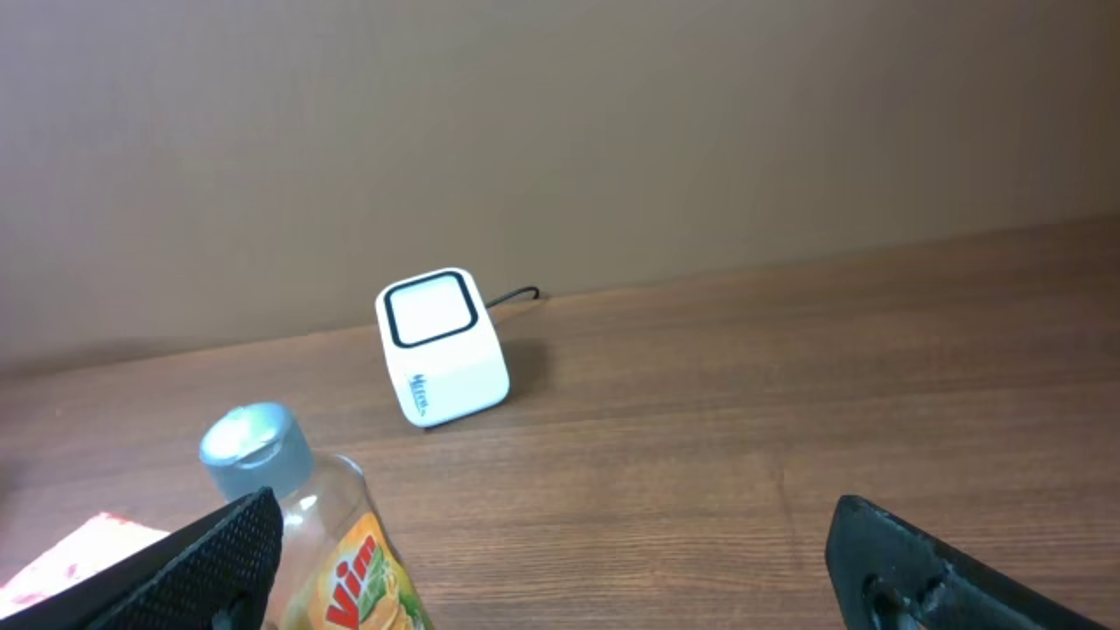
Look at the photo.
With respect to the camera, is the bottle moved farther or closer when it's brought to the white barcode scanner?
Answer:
Farther
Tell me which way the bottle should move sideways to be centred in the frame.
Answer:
Right
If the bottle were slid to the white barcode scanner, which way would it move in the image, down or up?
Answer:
Up
